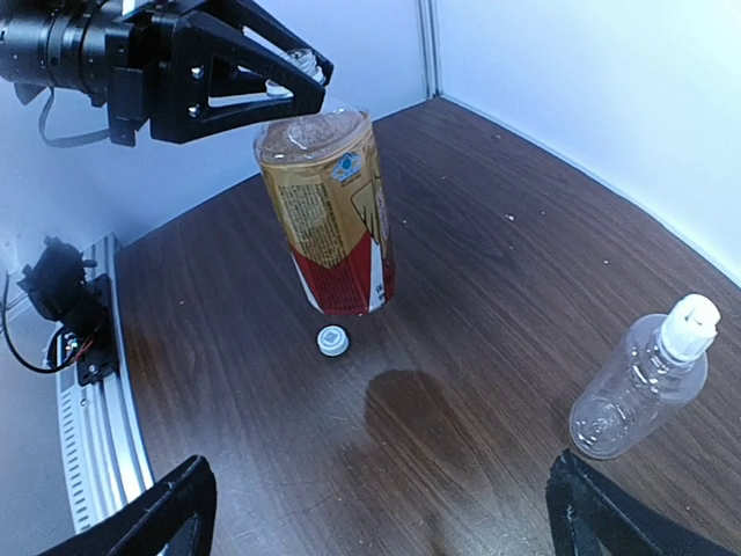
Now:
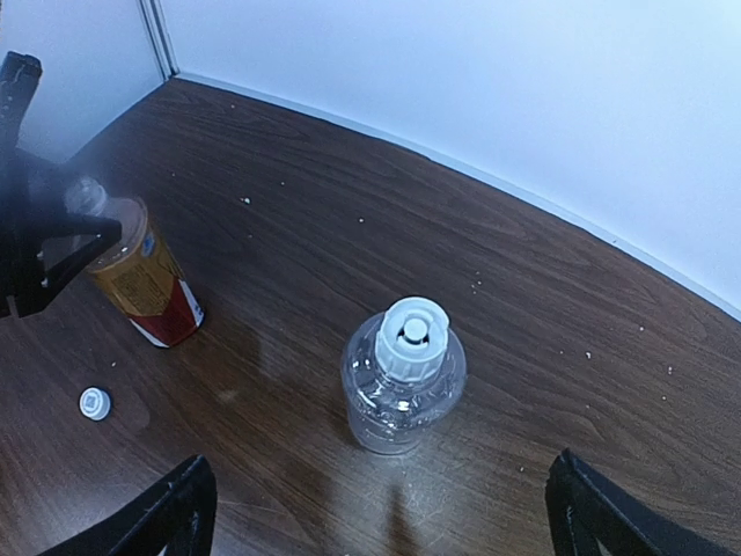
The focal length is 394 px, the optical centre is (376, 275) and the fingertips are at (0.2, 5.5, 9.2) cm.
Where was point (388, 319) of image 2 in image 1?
[677, 306]
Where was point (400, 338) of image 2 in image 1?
[688, 319]
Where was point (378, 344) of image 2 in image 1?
[665, 324]
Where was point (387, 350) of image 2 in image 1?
[674, 328]
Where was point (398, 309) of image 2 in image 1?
[686, 300]
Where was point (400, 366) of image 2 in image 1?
[685, 340]
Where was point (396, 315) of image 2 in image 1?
[685, 303]
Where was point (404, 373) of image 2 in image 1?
[683, 348]
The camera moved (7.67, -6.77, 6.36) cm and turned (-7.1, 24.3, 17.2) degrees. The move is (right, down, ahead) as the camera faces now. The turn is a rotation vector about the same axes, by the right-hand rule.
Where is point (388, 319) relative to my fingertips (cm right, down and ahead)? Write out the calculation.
In image 1: (677, 306)
Lens distortion: too large to triangulate
Depth by eye ≈ 17.0 cm
Right of the camera = (x - centre x) × depth / focal length = (388 - 376) × 17.0 / 394 = 0.5 cm
Down from the camera = (y - centre y) × depth / focal length = (319 - 275) × 17.0 / 394 = 1.9 cm
From the fingertips = (right, down, depth) - fingertips = (0.5, 1.9, 17.0) - (0.2, 5.5, 9.2) = (0.3, -3.6, 7.8) cm
Would closing now pinch that exact spot? no
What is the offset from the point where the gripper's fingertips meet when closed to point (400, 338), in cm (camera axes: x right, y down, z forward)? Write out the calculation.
In image 1: (688, 319)
Lens distortion: too large to triangulate
Depth by eye ≈ 16.6 cm
Right of the camera = (x - centre x) × depth / focal length = (400 - 376) × 16.6 / 394 = 1.0 cm
Down from the camera = (y - centre y) × depth / focal length = (338 - 275) × 16.6 / 394 = 2.7 cm
From the fingertips = (right, down, depth) - fingertips = (1.0, 2.7, 16.6) - (0.2, 5.5, 9.2) = (0.8, -2.8, 7.4) cm
Would closing now pinch that exact spot? no
